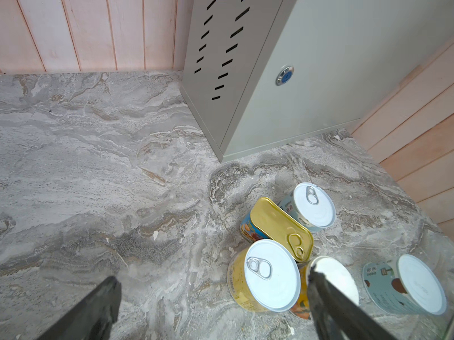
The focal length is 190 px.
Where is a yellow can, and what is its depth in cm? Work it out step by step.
Position in the image: (264, 280)
Endpoints: (227, 276), (299, 275)
Size in pixels = sqrt((299 - 227)^2 + (276 - 275)^2) = 72 px
Real size: about 9.2 cm
Distance from the camera = focal length * real size / size in pixels = 190 * 9.2 / 72 = 24.3 cm
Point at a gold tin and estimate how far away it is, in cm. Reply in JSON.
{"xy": [266, 223], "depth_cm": 28.1}
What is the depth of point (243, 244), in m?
0.306
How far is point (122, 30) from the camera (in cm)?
42.5
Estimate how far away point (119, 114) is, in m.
0.378
